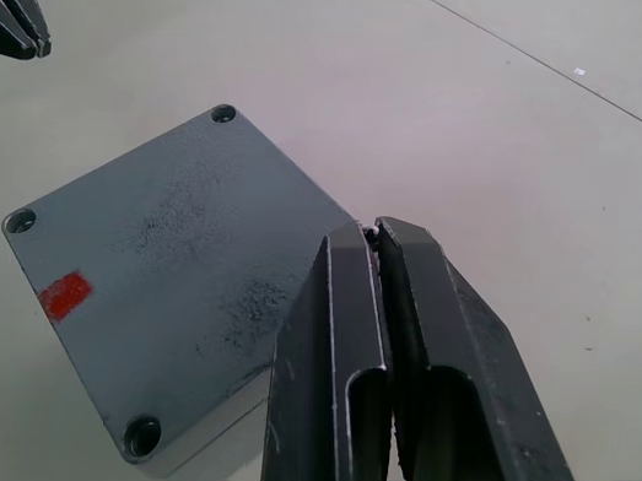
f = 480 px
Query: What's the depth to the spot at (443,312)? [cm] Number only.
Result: 6.8
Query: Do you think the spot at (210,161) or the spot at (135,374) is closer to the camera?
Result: spot at (135,374)
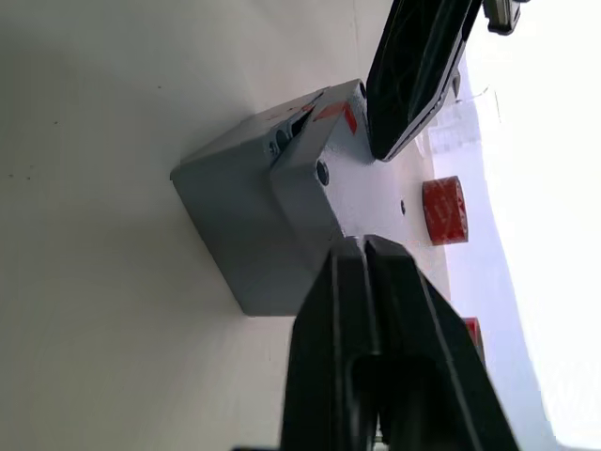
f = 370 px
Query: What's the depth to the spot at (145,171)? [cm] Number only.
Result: 11.9
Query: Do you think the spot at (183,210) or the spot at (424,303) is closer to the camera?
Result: spot at (424,303)
